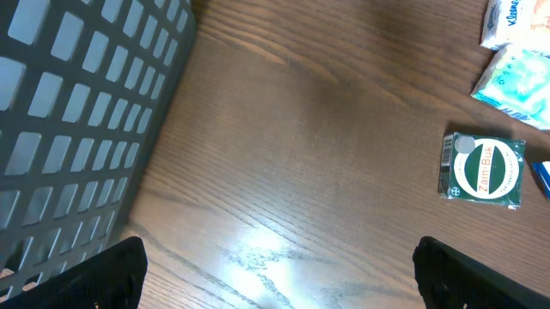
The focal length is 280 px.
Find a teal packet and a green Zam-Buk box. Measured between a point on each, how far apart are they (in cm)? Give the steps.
Teal packet: at (512, 87), depth ≈ 25.2 cm
Green Zam-Buk box: at (482, 160), depth ≈ 25.6 cm
Gap in the image plane ≈ 7.1 cm
Depth gap = 25.6 − 25.2 = 0.4 cm
Distance = √(gap in the image plane² + depth gap²) = √(7.1² + 0.4²) = 7.1 cm
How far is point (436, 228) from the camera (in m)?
0.28
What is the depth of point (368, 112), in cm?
29.6
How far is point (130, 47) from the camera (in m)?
0.21
